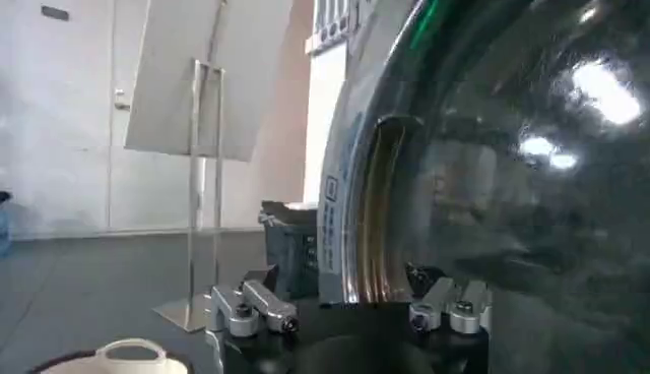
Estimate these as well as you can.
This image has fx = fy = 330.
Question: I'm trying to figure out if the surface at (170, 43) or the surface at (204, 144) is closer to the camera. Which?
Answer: The surface at (170, 43) is nearer.

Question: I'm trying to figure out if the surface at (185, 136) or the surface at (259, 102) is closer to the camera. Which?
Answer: The surface at (185, 136) is nearer.

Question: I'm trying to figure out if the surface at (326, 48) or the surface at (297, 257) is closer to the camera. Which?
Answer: The surface at (297, 257) is nearer.

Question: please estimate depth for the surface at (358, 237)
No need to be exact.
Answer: Approximately 0.3 m.

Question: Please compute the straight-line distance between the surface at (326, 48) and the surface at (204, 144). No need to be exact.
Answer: It comes to 0.9 m.

